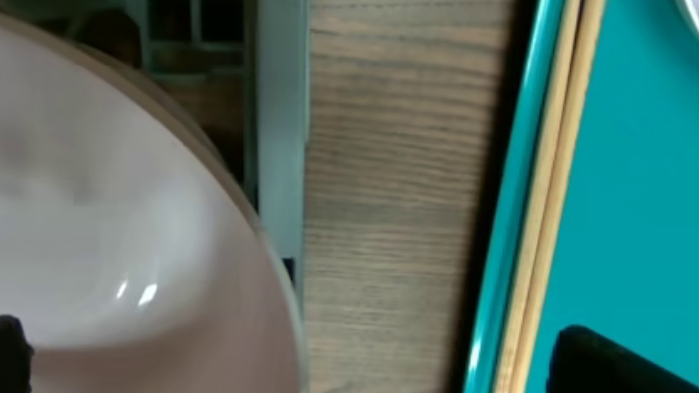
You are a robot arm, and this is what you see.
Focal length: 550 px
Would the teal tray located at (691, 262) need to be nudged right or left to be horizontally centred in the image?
left
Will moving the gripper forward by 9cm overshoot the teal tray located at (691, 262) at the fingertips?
no
